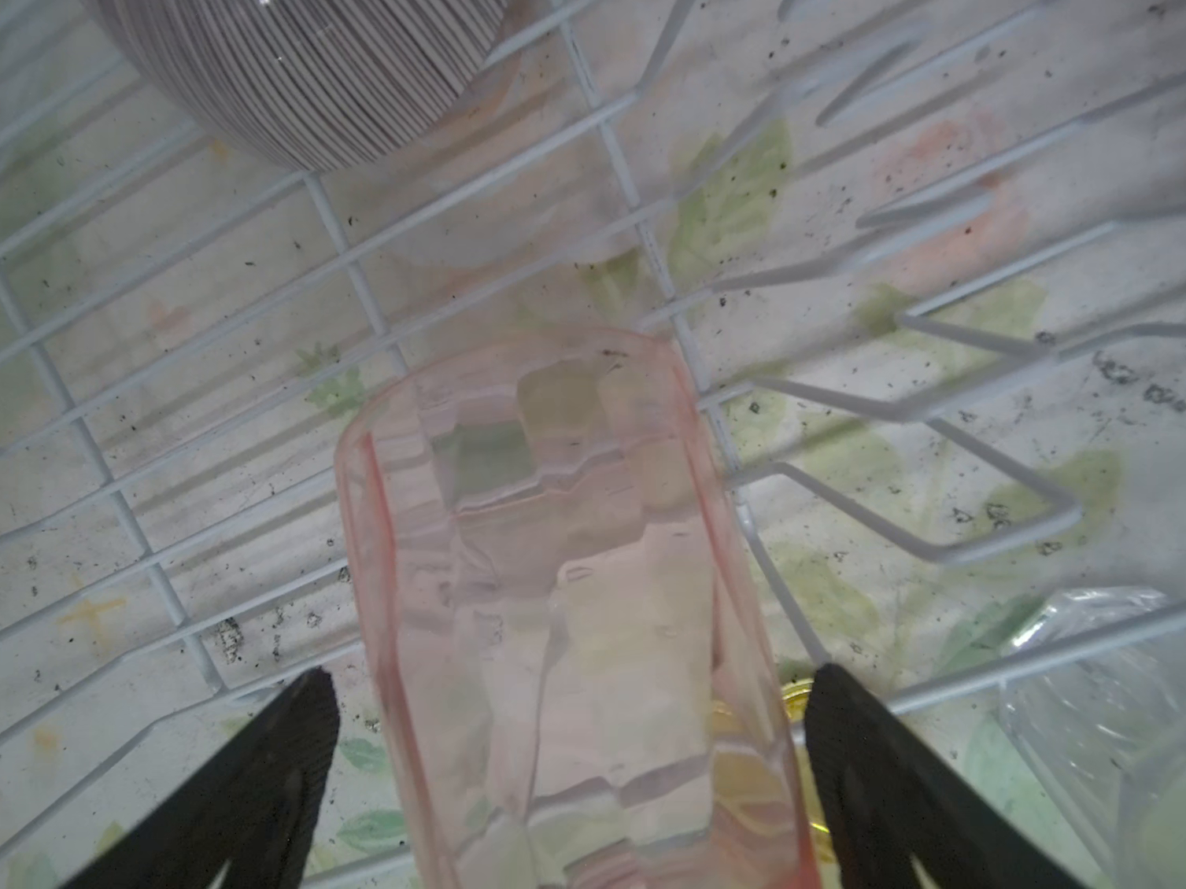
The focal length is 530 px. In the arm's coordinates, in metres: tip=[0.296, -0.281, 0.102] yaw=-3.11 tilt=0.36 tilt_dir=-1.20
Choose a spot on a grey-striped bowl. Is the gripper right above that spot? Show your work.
Grey-striped bowl: at (317, 57)
Going straight down, the gripper lands at: (600, 522)
Offset right in the image ≈ -0.056 m
Offset up in the image ≈ 0.115 m
Image right, in the arm's axes = (cos(yaw), sin(yaw)) = (cos(-3.11), sin(-3.11)) = (-1.000, -0.032)
Image up, in the arm's axes = (-sin(yaw), cos(yaw)) = (0.032, -1.000)
Move = offset right × image right + offset up × image up = -0.056 × (-1.000, -0.032) + 0.115 × (0.032, -1.000) = (0.060, -0.113) m
Target = tip + move = (0.296, -0.281) + (0.060, -0.113) = (0.356, -0.394) m
Length of the move = √(0.060² + (-0.113)²) = 0.128 m
Lined up (within 0.02 m)? 0.128 ≥ 0.02, so no
